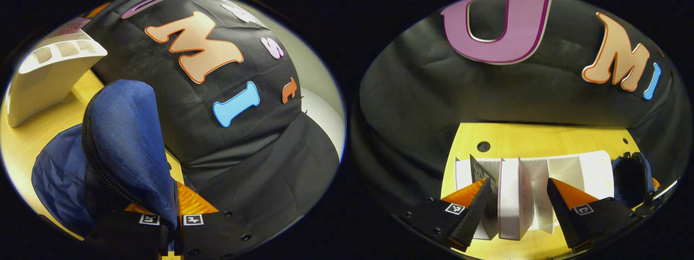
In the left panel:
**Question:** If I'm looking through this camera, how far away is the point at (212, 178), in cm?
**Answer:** 73.0 centimeters

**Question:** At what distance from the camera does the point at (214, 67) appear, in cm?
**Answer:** 38.2 centimeters

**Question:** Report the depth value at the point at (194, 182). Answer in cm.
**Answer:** 73.7 centimeters

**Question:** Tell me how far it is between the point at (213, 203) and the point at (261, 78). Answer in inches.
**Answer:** 36.9 inches

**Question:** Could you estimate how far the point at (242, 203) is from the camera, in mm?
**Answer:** 543 millimeters

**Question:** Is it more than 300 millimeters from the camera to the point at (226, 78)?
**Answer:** yes

